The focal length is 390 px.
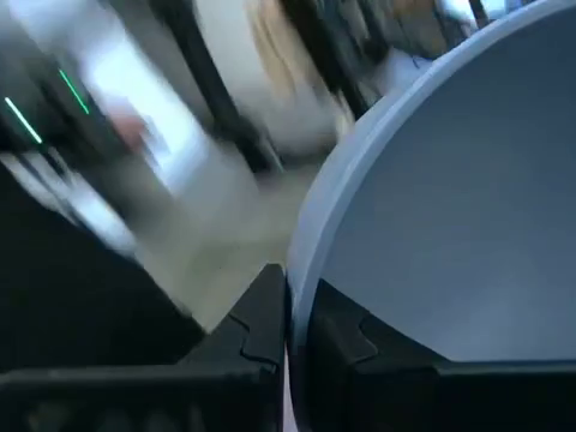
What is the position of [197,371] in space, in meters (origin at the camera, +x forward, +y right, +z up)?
(0.035, -0.008, -0.014)

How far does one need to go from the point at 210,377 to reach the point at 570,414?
0.112ft

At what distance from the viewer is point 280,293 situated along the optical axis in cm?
8.4

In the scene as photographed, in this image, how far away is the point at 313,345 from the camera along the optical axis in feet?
0.248

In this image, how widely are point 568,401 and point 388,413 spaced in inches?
0.81

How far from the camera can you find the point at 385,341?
2.64 inches

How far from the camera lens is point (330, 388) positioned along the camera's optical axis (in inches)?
2.72

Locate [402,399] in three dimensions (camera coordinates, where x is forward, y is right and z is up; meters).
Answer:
(0.048, 0.014, -0.022)

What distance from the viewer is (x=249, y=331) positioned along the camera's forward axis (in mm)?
67

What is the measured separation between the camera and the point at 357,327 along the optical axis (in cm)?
7.2

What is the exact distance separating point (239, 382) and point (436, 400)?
21 millimetres

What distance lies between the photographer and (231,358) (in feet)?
0.194

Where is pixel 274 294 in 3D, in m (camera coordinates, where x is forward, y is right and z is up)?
(0.084, -0.003, -0.017)

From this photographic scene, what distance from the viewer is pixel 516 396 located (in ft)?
0.123

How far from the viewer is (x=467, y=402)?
1.49 inches
